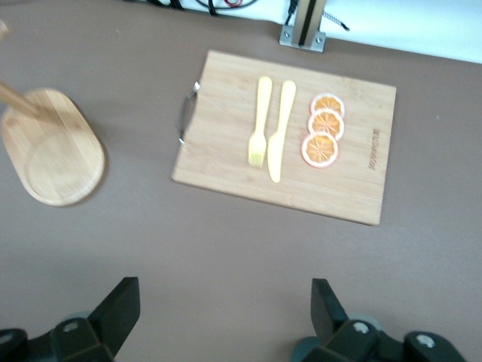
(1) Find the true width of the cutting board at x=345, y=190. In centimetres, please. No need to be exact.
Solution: Around 32 centimetres across.
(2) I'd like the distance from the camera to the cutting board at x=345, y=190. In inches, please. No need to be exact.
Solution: 18 inches from the camera.
